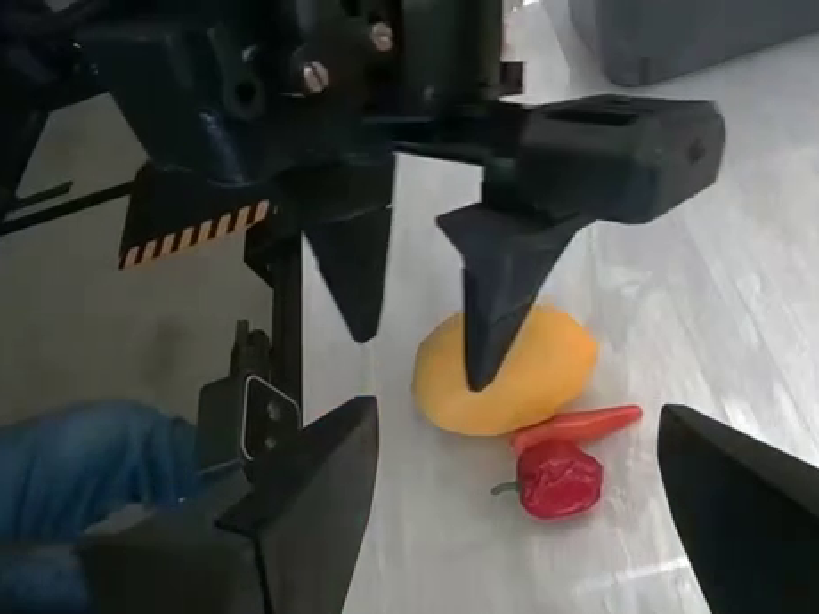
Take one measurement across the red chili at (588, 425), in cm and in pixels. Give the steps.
Physical size ≈ 5.8 cm
Endpoints: (511, 439), (641, 416)
Apparent size = √((641 - 511)² + (439 - 416)²) = 132 px
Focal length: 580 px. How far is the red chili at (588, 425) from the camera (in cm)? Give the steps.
Distance from the camera = focal length · physical size / apparent size = 580 · 5.8 / 132 = 25.5 cm
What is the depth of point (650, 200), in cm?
12.8
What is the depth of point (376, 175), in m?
0.228
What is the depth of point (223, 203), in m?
1.750
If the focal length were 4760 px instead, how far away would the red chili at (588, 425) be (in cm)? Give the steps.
Distance from the camera = focal length · physical size / apparent size = 4760 · 5.8 / 132 = 209.2 cm
